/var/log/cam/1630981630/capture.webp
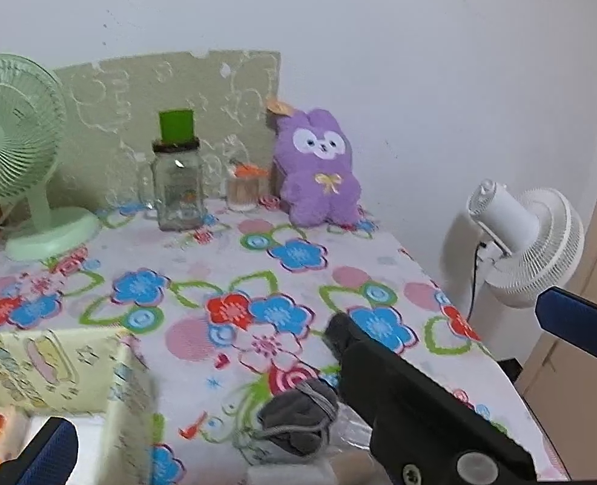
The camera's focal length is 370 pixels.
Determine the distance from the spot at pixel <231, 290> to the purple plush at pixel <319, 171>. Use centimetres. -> 26.8 cm.
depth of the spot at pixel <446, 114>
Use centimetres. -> 75.3 cm.
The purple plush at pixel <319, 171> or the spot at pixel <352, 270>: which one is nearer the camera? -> The spot at pixel <352, 270>.
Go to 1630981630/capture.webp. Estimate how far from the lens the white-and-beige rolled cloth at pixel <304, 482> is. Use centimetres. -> 21.4 cm.
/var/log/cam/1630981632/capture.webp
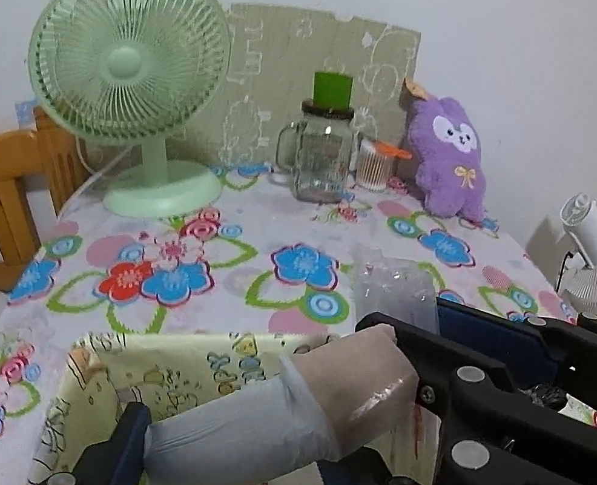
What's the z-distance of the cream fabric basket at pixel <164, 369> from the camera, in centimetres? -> 17.8 cm.
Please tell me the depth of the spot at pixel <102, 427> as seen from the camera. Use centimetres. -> 16.1 cm.
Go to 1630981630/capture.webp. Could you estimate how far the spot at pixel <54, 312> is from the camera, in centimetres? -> 36.6 cm.
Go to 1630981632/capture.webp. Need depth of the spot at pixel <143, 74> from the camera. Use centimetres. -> 32.7 cm.
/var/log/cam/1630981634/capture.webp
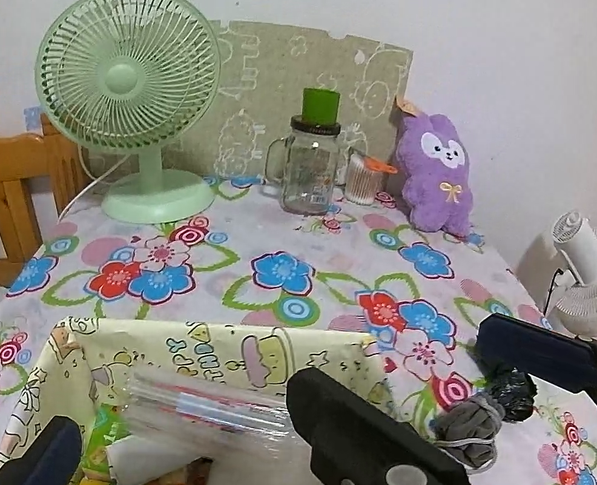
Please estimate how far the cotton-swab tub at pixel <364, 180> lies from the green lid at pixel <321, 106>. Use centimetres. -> 16.5 cm.
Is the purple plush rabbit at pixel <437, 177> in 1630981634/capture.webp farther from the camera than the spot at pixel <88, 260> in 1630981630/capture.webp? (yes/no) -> Yes.
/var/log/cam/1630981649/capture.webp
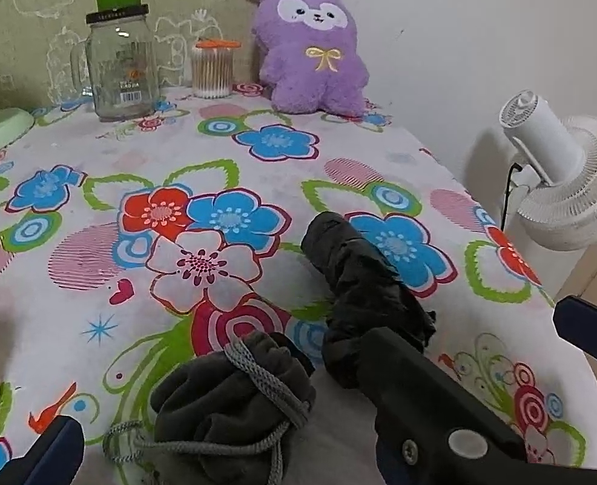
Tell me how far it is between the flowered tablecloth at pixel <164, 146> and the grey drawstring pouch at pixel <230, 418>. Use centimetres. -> 29.2 cm.
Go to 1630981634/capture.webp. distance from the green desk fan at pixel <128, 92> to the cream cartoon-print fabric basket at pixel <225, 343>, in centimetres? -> 30.7 cm.
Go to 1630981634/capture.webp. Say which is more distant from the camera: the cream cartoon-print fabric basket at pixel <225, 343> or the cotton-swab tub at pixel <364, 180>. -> The cotton-swab tub.
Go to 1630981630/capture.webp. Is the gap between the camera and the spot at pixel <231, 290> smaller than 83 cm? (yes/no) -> Yes.
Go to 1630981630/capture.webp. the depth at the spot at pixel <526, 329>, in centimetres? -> 123.5 cm.
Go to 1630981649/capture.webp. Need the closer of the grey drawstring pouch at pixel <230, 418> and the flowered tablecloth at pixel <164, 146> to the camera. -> The grey drawstring pouch.
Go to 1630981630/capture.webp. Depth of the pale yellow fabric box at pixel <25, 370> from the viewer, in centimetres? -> 20.4 cm.
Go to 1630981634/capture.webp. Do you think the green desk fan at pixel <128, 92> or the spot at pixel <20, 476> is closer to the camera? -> The spot at pixel <20, 476>.
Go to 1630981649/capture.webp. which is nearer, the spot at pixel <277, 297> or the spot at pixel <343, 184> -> The spot at pixel <277, 297>.
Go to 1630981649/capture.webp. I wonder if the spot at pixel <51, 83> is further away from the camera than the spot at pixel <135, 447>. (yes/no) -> Yes.
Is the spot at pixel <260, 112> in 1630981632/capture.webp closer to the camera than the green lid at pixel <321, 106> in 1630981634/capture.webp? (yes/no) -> No.
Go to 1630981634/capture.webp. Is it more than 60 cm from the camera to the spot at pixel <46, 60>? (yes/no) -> No.
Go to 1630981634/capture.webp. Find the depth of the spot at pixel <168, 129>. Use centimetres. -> 41.9 cm.
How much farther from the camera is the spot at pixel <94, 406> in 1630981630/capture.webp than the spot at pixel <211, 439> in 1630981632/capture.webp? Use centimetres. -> 14.5 cm.
